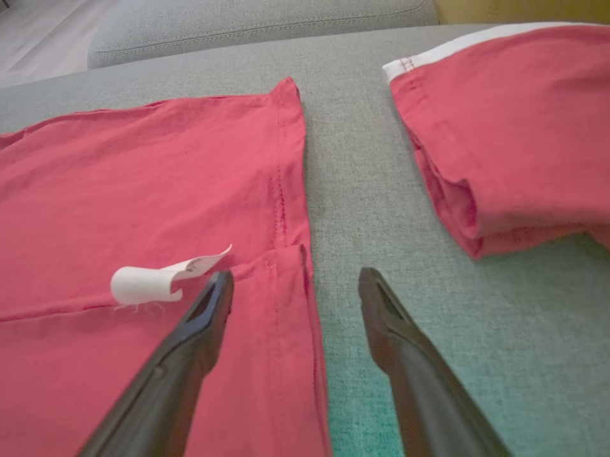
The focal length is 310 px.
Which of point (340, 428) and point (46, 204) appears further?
point (46, 204)

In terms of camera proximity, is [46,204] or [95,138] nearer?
[46,204]

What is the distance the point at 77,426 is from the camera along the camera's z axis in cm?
10.5

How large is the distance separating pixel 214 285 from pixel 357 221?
3.29 inches

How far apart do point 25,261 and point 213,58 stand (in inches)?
9.24

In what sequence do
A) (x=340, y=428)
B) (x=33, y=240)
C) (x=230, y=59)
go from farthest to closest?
(x=230, y=59) > (x=33, y=240) > (x=340, y=428)

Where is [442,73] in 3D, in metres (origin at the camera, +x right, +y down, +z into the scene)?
(0.082, -0.092, 0.196)

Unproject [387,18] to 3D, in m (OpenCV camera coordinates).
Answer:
(0.111, -0.284, 0.444)

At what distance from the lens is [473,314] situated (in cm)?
12.7

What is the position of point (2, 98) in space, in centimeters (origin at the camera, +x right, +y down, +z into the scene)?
(-29.2, -12.7, 28.8)

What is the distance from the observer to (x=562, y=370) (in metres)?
0.11

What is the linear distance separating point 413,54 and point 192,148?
19.9 cm

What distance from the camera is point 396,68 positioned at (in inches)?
8.25

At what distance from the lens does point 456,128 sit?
15.9 cm

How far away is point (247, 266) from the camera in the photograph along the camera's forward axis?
0.14m

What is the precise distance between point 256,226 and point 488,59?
16.4 cm

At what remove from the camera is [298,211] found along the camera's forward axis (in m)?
0.15

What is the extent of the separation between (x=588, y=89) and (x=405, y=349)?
15.8 cm

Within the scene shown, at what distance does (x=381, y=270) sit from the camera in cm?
14.0

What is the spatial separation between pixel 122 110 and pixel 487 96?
0.22 m

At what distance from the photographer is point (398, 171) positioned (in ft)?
0.58

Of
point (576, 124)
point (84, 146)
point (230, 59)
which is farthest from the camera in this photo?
point (230, 59)

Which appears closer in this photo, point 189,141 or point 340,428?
point 340,428
